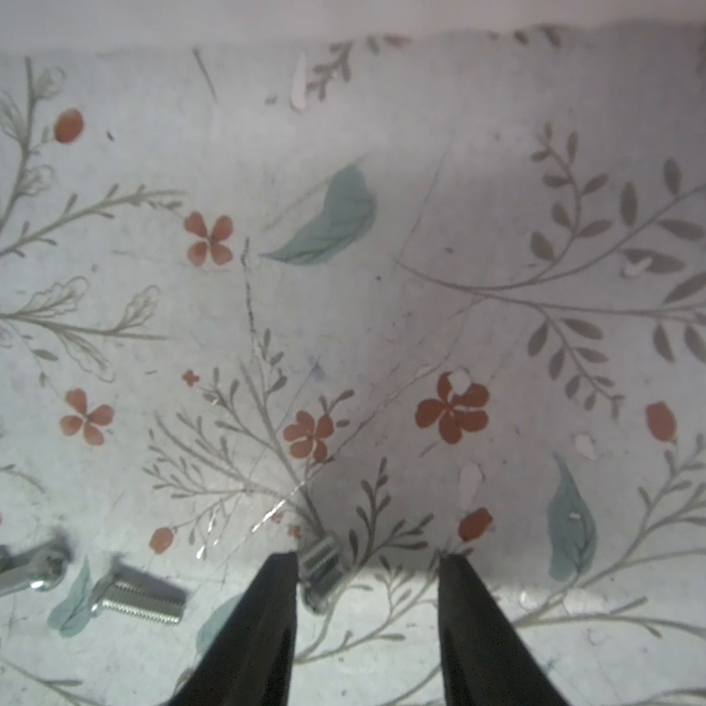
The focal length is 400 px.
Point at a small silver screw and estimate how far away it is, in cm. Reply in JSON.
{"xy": [113, 595], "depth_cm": 10.8}
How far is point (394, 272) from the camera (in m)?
0.09
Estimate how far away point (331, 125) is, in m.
0.09
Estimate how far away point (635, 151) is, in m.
0.09
